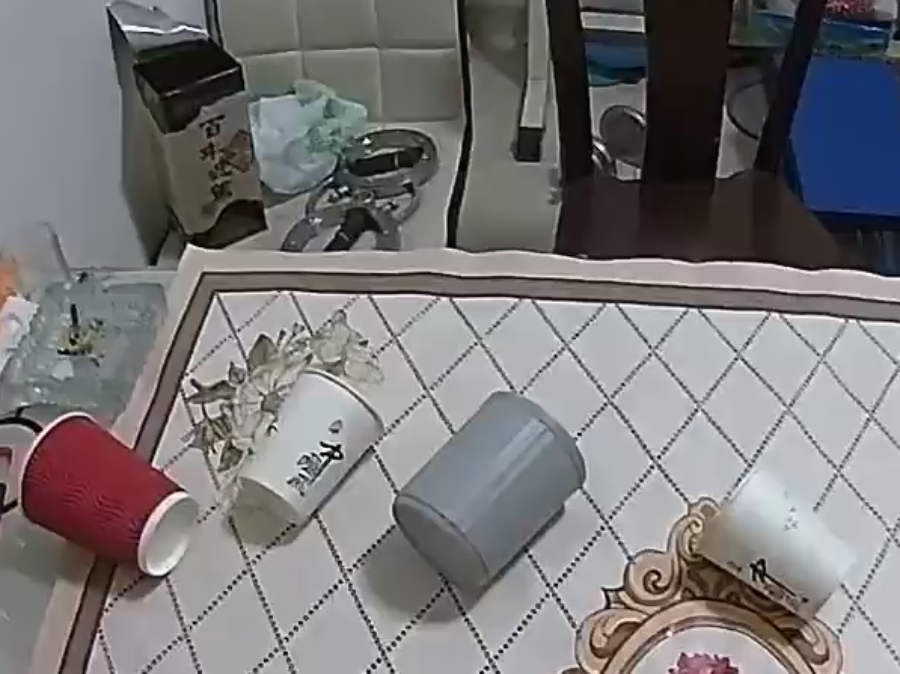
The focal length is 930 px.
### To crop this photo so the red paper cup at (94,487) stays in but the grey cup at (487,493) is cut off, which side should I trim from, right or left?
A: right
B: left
A

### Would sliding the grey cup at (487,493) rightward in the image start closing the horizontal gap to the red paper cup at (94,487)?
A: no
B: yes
A

